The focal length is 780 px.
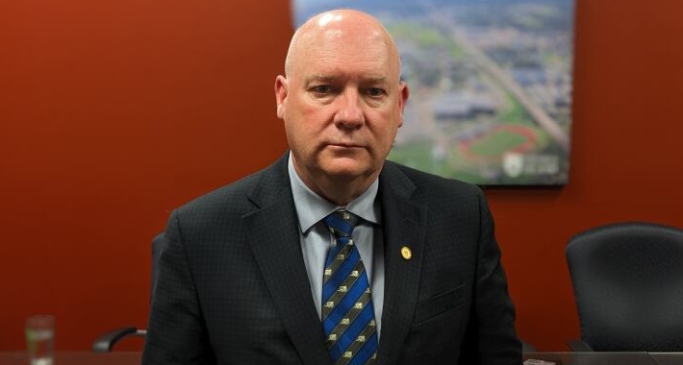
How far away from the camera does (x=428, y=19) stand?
3.55 m

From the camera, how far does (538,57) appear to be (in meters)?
3.54

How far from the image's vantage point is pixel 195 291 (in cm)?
139

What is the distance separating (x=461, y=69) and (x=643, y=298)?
4.17 ft

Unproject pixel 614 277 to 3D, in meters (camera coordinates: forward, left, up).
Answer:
(3.05, -1.07, -0.37)

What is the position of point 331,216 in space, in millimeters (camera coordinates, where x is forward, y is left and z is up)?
(1442, 19, -63)

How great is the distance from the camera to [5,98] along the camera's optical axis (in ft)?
12.2

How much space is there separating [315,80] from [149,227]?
2617 millimetres

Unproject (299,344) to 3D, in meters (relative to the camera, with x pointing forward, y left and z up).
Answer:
(1.32, 0.07, -0.27)

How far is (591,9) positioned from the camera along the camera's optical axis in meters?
3.53

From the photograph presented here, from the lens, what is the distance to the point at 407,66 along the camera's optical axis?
3.58 m

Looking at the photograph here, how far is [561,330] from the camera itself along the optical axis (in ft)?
12.3

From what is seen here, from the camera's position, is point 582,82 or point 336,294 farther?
point 582,82

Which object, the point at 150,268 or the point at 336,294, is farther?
the point at 150,268

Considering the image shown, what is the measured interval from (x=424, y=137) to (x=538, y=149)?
0.52 m

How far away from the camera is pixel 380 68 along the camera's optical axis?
1319 millimetres

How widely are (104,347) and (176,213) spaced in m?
1.65

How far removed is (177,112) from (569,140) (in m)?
1.82

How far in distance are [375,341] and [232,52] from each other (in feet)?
8.18

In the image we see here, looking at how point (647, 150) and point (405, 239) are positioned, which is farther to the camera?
point (647, 150)

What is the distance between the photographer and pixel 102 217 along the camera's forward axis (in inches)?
148
